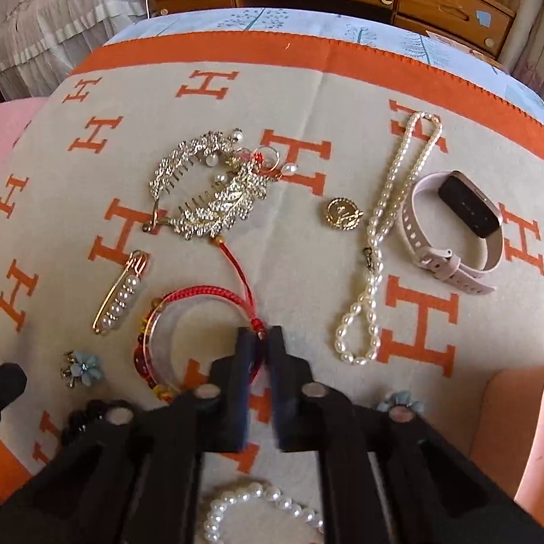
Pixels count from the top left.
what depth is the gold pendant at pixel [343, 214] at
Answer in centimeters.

Around 14.5 cm.

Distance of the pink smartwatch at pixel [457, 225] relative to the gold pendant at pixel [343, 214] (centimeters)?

About 7.6 cm.

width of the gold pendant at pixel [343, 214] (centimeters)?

Maybe 2.0 cm.

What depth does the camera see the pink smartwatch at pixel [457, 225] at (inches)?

The camera is 5.5 in from the pink smartwatch at pixel [457, 225].

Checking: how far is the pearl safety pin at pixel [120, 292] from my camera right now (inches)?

Looks like 5.7 in.

